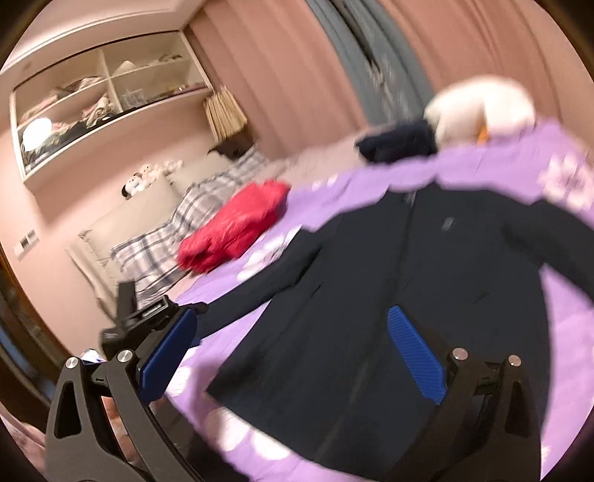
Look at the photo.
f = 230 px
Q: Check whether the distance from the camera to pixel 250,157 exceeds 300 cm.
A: no
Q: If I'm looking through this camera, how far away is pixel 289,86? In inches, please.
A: 54.1 in
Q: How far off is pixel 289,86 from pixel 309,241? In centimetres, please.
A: 134.4 cm
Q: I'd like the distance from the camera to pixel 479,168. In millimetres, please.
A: 498 mm
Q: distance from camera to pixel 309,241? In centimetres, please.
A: 62.6 cm
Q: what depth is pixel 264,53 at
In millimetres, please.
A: 1253 mm
